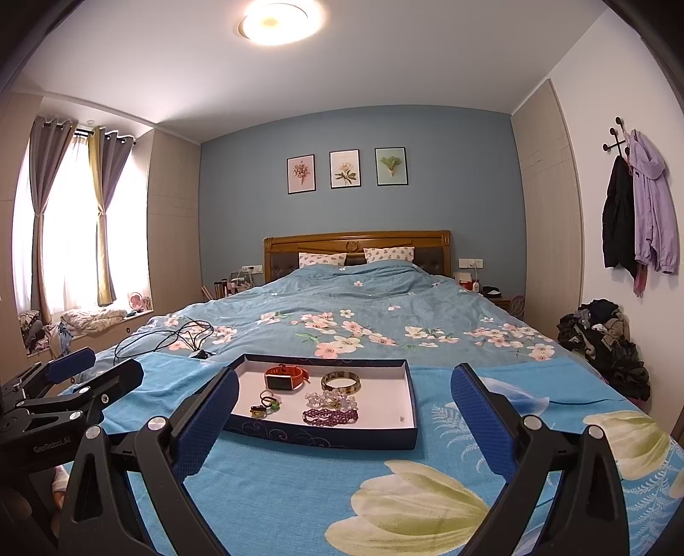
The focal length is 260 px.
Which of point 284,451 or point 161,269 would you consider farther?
point 161,269

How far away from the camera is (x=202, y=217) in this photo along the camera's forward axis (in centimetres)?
268.4

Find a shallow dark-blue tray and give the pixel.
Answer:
(325, 439)

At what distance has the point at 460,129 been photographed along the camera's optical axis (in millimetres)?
2046

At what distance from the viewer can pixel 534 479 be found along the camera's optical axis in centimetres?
3.9

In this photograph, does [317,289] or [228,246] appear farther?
[228,246]

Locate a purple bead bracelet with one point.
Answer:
[330, 416]

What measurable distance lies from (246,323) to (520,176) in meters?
2.75

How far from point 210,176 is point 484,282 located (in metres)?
3.21

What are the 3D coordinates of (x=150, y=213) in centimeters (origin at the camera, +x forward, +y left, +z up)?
(195.7, 188.2, 80.4)

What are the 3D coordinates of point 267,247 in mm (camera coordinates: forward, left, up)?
(2542, 762, 491)

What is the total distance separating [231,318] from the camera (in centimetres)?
115.7

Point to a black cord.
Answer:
[171, 338]

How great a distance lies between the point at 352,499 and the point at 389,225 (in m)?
2.37

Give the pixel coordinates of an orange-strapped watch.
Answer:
(285,377)

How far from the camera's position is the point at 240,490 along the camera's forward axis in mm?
188

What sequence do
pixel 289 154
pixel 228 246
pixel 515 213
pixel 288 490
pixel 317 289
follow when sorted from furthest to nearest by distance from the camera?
pixel 228 246 → pixel 289 154 → pixel 515 213 → pixel 317 289 → pixel 288 490

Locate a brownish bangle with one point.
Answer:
(341, 382)

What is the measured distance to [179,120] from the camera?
183.8 cm

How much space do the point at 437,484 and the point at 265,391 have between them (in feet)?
0.95

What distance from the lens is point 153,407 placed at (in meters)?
0.30

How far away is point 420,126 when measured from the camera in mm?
2119
